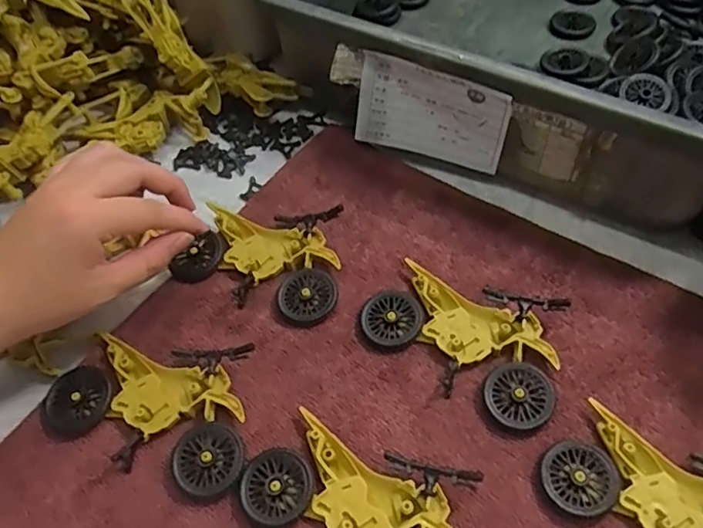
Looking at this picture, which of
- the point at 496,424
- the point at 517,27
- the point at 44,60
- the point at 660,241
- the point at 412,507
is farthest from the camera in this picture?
the point at 517,27

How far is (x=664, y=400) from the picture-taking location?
32.0cm

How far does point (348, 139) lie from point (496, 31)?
7.61 inches

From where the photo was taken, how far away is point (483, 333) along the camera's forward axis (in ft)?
1.12

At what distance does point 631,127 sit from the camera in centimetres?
33.7

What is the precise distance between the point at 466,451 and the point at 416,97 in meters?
0.23

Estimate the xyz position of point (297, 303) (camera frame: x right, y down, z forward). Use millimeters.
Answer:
(-34, 25, 362)

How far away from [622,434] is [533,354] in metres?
0.06

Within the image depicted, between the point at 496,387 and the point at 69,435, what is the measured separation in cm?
23.8

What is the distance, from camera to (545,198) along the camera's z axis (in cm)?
42.0

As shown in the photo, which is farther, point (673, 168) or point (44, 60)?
point (44, 60)

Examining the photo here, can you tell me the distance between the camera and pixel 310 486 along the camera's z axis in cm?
29.6

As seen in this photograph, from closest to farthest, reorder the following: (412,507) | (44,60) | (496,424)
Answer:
(412,507), (496,424), (44,60)

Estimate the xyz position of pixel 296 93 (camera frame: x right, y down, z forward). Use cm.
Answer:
(-4.5, -13.8, 47.4)

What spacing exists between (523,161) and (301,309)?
0.18 meters

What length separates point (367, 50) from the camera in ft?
1.29

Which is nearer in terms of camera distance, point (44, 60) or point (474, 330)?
point (474, 330)

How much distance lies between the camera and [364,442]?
317mm

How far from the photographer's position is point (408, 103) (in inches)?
16.09

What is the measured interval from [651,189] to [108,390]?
350mm

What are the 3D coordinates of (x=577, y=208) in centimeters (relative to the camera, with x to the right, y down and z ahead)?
(15.9, -3.9, 41.0)

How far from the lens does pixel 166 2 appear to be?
46.8 cm

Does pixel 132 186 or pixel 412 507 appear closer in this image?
pixel 412 507
